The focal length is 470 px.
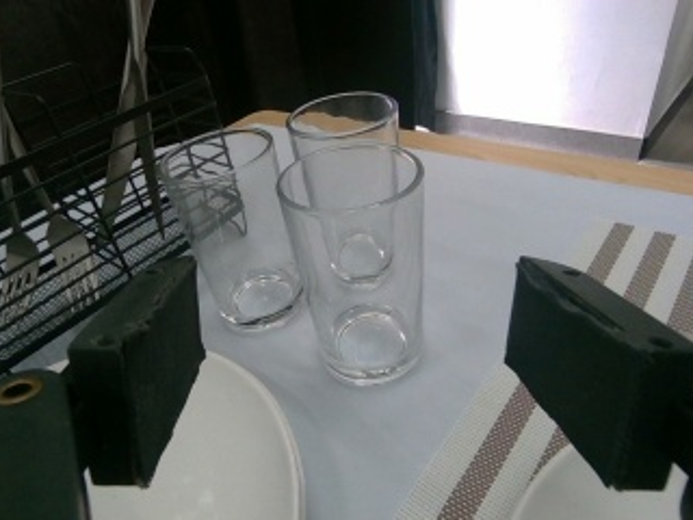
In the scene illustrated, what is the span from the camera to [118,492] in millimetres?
212

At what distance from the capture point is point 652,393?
69 mm

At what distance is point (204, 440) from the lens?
0.224 metres

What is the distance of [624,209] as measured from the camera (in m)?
0.338

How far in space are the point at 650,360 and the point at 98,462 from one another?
8.0 centimetres

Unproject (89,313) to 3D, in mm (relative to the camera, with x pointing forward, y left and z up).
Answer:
(279, 159, -33)

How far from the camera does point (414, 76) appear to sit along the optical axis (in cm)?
143.5

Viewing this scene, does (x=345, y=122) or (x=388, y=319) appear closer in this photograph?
(x=388, y=319)

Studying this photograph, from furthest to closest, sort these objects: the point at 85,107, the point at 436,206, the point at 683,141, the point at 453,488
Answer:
the point at 683,141 → the point at 85,107 → the point at 436,206 → the point at 453,488

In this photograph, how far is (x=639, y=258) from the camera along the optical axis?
296mm

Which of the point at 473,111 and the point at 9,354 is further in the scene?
the point at 473,111

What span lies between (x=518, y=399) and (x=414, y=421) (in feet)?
0.165

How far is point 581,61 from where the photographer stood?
1.576 metres

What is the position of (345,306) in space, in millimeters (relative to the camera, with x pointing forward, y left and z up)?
(212, 1, -21)

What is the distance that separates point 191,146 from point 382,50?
1.302 meters

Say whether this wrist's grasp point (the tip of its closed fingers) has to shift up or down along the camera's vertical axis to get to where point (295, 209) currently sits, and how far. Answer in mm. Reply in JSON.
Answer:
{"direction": "up", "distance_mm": 28}

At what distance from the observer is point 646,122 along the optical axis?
5.143 feet

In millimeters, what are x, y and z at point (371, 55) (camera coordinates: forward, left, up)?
(1438, -73, 624)

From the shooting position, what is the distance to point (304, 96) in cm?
157.4

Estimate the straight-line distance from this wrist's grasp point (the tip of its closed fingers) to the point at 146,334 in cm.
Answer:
5.3

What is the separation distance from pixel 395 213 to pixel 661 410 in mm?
123

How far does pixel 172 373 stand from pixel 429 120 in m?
2.043

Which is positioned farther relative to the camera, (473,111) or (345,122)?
(473,111)

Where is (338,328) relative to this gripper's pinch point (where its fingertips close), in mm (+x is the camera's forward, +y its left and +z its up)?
(111, 5, -24)

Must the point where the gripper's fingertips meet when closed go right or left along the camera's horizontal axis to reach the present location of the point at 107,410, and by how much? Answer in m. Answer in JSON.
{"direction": "left", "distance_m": 0.035}

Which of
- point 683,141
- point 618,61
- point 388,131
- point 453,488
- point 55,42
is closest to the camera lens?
point 453,488

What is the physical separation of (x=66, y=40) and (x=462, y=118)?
4.709ft
